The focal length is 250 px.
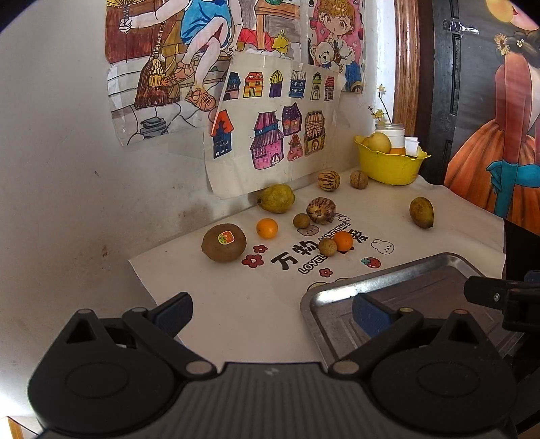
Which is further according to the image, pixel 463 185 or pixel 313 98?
pixel 463 185

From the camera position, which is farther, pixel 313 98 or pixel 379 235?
pixel 313 98

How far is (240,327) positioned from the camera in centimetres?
26.9

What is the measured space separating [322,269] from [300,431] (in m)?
0.321

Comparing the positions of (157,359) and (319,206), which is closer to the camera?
(157,359)

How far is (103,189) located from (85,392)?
13.26 inches

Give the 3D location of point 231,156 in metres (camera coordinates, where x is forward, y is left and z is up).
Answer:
(0.423, 0.072, 0.138)

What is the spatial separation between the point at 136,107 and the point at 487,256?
2.111 feet

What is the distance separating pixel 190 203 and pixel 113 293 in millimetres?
210

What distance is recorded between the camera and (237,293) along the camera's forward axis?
313 mm

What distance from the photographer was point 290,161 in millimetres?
511

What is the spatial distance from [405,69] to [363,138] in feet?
0.885

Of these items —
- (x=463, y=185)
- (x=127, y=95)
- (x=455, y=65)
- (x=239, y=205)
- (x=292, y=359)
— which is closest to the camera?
(x=292, y=359)

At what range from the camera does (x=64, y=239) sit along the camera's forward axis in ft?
0.895

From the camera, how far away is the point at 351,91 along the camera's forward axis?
1.886 ft

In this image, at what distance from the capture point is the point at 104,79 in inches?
8.83

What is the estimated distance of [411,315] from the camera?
8.5cm

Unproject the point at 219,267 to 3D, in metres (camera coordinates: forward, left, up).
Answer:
(0.352, 0.075, -0.047)

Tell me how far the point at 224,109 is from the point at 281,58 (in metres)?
0.154

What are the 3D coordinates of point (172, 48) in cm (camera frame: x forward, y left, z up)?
(26.4, 14.2, 26.6)

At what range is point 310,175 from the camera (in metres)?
0.585

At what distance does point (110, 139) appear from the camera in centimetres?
27.2

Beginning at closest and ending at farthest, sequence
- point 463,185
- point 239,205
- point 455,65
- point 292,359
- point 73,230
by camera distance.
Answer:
1. point 292,359
2. point 73,230
3. point 239,205
4. point 455,65
5. point 463,185
